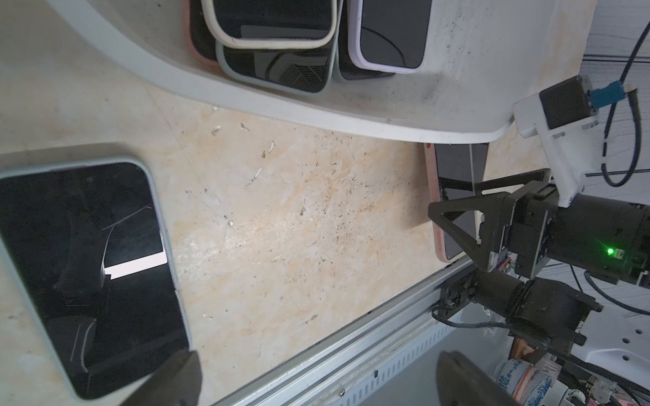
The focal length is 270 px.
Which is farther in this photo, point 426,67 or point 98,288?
point 426,67

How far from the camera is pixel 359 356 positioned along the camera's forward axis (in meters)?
0.352

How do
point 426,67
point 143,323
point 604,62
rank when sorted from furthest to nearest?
point 604,62 > point 426,67 > point 143,323

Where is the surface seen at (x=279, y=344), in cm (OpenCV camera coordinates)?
(-4.6, 13.1, 27.0)

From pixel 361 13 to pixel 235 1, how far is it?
0.094 m

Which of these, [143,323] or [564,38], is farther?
[564,38]

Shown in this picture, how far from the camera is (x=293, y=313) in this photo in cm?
26.9

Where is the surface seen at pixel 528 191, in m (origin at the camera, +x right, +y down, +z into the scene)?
(0.167, -0.009, 0.238)

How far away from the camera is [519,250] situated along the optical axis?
238 millimetres

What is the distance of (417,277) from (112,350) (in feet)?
1.133

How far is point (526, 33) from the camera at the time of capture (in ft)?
0.832

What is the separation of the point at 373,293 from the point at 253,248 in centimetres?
17.9

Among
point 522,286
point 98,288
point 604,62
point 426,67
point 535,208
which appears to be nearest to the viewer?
point 98,288

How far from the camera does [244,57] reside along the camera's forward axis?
14.2 centimetres

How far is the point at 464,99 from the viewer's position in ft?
0.939

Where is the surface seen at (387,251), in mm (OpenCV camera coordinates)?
(73, 55, 332)

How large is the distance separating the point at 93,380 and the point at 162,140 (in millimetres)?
154

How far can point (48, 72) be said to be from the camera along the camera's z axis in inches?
5.00

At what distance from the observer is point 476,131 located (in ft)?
0.719

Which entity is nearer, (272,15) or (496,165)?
(272,15)

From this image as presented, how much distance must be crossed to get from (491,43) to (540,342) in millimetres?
360

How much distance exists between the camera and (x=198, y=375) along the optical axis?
0.093 metres

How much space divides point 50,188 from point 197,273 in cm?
9.8
